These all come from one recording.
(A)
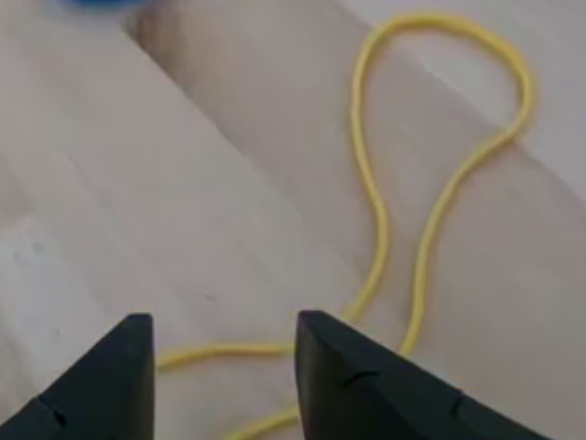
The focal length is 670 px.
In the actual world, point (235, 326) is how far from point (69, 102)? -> Taking depth into account, point (235, 326) and point (69, 102) are 7.4cm apart.
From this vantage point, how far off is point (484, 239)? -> The distance from the camera to point (484, 239) is 15.1cm.
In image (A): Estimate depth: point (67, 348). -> From the lens, point (67, 348) is about 13.9cm away.
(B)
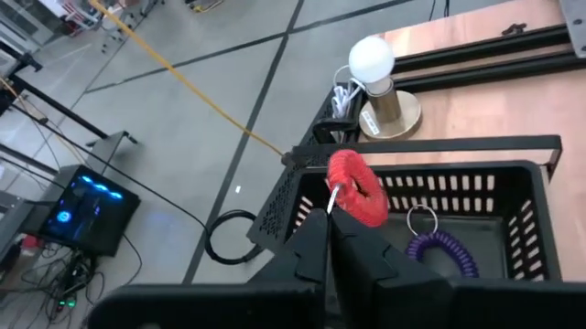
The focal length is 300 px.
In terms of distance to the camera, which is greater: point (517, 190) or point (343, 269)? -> Of point (517, 190) and point (343, 269), the more distant from the viewpoint is point (517, 190).
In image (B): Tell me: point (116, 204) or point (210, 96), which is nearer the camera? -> Out of point (116, 204) and point (210, 96), closest to the camera is point (116, 204).
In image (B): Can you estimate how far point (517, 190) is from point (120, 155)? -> The distance separating point (120, 155) and point (517, 190) is roughly 311.9cm.
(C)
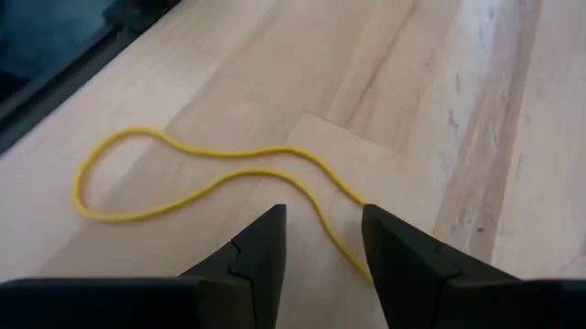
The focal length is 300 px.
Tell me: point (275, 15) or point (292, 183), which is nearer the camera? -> The nearer to the camera, of point (275, 15) and point (292, 183), is point (292, 183).
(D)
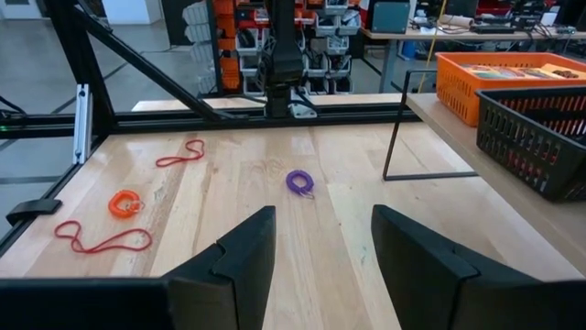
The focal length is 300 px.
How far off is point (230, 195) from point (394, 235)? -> distance from point (394, 235) to point (230, 195) is roughly 39.1cm
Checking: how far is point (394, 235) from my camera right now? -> The range from the camera to point (394, 235) is 8.6cm.
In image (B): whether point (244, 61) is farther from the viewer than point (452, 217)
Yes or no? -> yes
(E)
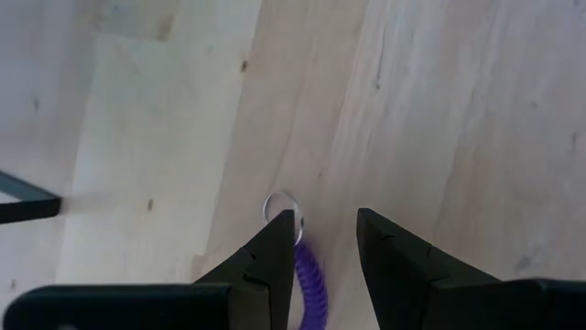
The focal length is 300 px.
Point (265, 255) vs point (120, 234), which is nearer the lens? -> Of point (265, 255) and point (120, 234), the one in front from the camera's view is point (265, 255).
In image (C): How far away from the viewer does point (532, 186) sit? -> The z-distance from the camera to point (532, 186) is 11.5cm.
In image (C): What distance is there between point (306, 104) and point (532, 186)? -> In the real scene, point (306, 104) and point (532, 186) are separated by 9.5cm, point to point.
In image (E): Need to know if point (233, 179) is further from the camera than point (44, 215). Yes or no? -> no
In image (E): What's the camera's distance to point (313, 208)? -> Point (313, 208) lies at roughly 13.0cm from the camera.
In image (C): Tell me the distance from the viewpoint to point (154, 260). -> The range from the camera to point (154, 260) is 9.8cm.
